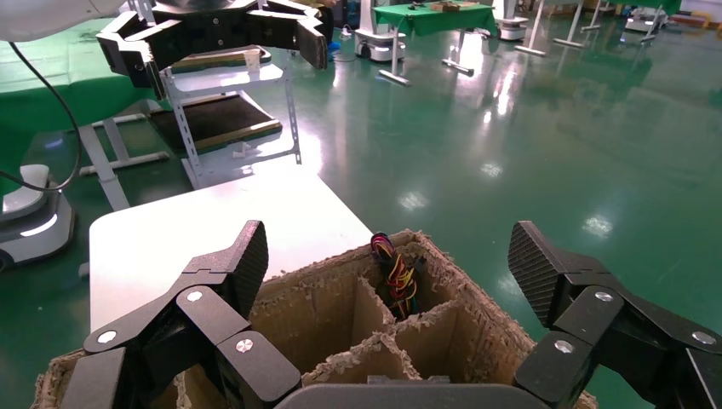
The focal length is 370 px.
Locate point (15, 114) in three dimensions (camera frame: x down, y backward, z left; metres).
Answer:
(-0.289, -1.131, 1.070)

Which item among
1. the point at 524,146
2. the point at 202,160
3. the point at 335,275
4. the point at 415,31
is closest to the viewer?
the point at 335,275

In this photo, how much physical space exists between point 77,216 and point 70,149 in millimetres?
931

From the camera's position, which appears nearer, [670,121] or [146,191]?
[146,191]

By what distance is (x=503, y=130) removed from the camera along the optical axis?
117.21 inches

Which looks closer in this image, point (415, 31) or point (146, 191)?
point (146, 191)

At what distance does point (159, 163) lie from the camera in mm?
2445

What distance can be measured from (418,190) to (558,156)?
1.17 meters

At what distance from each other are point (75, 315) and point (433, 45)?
498.1 cm

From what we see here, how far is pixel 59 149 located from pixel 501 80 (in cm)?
398.1

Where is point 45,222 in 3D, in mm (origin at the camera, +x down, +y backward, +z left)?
(62, -1620, 1405)

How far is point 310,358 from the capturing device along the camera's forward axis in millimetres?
485

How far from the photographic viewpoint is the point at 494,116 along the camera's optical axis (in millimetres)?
3196

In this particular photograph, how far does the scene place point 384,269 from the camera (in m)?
0.44

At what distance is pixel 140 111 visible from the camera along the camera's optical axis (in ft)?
9.93

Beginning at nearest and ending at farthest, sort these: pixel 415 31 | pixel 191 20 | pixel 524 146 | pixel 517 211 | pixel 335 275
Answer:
1. pixel 191 20
2. pixel 335 275
3. pixel 517 211
4. pixel 524 146
5. pixel 415 31

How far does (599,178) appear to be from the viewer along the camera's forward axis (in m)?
2.46

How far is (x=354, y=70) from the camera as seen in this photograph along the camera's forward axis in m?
4.26

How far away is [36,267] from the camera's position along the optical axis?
168.2 centimetres

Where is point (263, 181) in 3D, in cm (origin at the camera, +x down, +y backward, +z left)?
(-8.1, -108.0, 29.3)

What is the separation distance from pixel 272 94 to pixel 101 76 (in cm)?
228.3

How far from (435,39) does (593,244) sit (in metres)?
4.28

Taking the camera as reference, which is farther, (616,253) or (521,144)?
(521,144)
